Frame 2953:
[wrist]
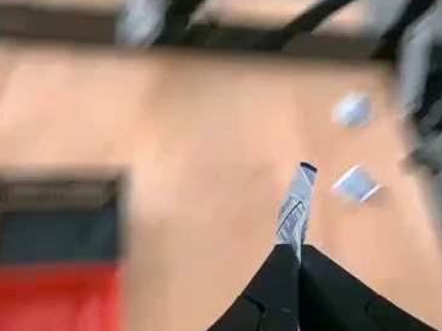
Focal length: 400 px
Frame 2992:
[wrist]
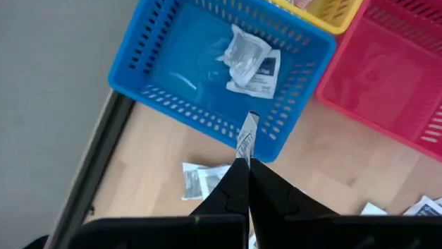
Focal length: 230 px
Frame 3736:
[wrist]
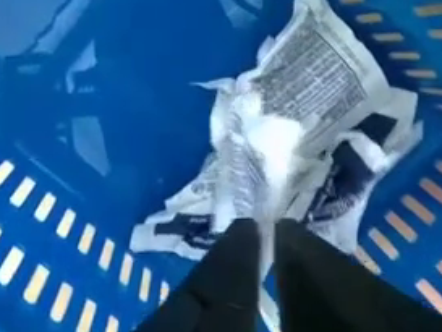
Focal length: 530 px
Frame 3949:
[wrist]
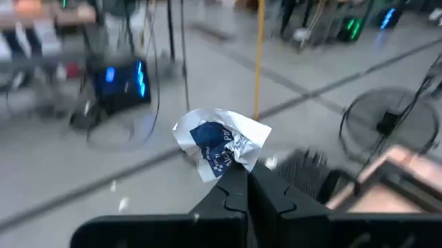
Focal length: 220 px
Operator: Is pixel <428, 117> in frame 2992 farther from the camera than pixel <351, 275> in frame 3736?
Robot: Yes.
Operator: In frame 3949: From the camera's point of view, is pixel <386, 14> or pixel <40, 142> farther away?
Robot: Pixel <386, 14>.
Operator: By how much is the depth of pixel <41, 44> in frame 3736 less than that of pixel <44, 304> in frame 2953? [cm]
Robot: 28.6 centimeters.
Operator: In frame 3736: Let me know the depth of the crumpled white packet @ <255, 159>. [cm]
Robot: Approx. 13.4 centimeters.
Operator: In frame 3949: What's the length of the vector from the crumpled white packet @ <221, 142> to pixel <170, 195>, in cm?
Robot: Approx. 136.1 centimeters.
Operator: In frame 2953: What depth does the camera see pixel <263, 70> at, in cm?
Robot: Approx. 64.9 centimeters.
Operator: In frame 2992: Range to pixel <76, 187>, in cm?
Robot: Approx. 23.7 centimeters.
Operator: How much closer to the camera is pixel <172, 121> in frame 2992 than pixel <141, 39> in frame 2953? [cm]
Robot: 38.1 centimeters.
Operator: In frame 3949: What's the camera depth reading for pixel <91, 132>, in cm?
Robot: Approx. 179.7 centimeters.
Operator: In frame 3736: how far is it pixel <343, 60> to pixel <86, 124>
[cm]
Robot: Approx. 7.0 centimeters.
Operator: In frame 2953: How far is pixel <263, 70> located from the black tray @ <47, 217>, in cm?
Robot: Approx. 38.7 centimeters.
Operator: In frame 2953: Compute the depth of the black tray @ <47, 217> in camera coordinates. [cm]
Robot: Approx. 46.3 centimeters.
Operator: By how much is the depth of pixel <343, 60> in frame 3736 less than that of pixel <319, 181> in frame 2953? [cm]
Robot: 41.2 centimeters.
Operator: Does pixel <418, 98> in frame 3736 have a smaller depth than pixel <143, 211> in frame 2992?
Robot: Yes.
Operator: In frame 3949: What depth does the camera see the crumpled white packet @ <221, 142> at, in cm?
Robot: Approx. 10.7 centimeters.
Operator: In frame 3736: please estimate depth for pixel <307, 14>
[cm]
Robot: Approx. 12.8 centimeters.
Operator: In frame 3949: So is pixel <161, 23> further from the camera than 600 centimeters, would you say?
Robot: No.
